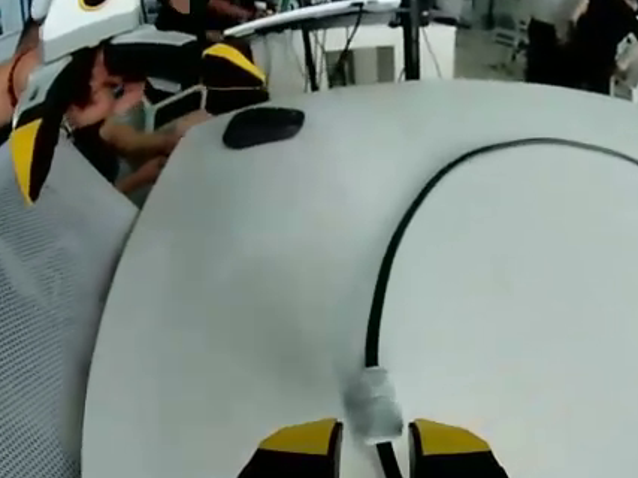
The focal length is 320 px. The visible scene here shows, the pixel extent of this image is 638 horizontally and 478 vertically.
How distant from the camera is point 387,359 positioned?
0.144 meters

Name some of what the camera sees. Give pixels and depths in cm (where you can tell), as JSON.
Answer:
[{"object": "cable", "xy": [378, 296]}, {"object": "gland", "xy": [377, 402], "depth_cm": 10.4}, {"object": "mesh chair", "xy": [6, 317]}]

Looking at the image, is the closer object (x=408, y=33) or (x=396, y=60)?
(x=408, y=33)

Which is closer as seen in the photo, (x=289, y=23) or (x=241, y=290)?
(x=241, y=290)

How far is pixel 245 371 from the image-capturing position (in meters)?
0.151

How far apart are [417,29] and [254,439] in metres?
0.682

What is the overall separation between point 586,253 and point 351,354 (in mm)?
180

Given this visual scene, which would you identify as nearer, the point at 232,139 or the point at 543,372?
the point at 543,372

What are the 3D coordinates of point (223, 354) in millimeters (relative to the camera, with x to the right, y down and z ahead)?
(-54, 62, 161)

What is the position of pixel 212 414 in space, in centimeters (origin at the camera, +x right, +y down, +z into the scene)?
(-5.6, 8.5, 13.5)

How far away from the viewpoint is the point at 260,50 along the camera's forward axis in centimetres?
141.2

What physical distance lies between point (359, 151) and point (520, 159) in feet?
0.535

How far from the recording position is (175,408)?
0.139 m

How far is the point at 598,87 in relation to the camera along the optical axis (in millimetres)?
1599

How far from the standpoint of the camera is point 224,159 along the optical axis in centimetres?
34.1

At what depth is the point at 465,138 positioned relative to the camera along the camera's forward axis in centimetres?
30.1

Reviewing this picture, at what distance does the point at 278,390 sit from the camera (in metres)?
0.141

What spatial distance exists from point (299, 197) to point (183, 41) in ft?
0.516
